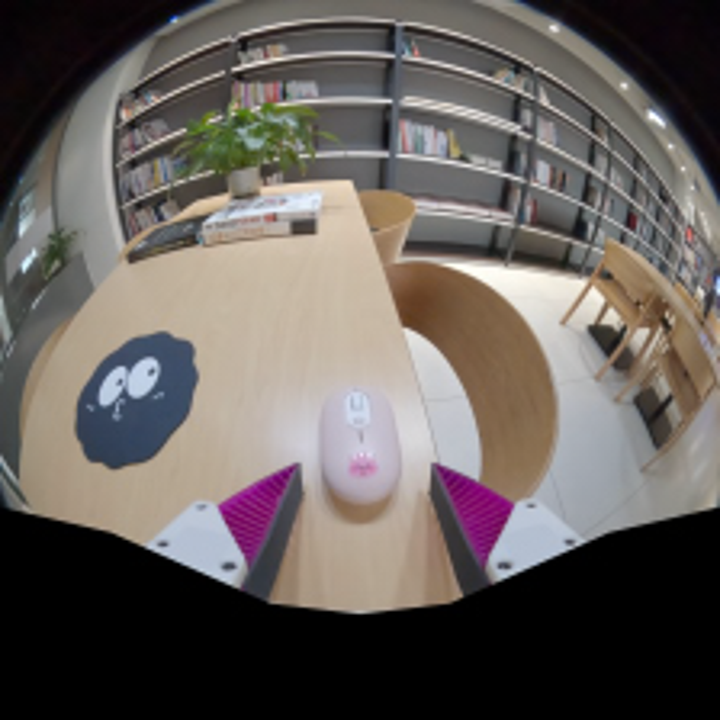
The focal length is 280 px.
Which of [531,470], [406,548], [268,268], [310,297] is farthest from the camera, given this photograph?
[268,268]

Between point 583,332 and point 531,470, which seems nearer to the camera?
point 531,470

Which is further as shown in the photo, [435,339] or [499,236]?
[499,236]

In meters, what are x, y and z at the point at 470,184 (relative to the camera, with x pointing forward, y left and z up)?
(1.950, -0.953, 1.507)

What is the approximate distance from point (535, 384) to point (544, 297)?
211.9 cm

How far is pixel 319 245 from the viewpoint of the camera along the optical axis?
498 mm

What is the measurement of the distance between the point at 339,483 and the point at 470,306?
0.40 metres

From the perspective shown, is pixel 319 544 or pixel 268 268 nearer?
pixel 319 544

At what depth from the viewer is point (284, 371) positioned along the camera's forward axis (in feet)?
0.93

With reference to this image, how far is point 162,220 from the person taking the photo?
1.67 m

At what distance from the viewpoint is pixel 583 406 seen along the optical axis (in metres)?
1.17

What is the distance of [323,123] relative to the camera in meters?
1.52

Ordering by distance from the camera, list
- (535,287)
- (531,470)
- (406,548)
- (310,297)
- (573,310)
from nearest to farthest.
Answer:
(406,548), (531,470), (310,297), (573,310), (535,287)

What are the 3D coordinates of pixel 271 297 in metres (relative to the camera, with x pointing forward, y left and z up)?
(0.376, 0.125, 0.087)

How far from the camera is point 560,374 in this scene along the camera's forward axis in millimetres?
1332

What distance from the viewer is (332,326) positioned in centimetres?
33.4

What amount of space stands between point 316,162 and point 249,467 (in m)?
2.20

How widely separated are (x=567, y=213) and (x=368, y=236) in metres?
2.97

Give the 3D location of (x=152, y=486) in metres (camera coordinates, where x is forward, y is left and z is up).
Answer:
(0.179, 0.188, -0.116)

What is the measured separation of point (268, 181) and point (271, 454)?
6.675 feet

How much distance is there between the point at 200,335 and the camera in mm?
317

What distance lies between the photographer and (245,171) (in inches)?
24.13

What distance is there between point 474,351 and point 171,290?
1.783 ft
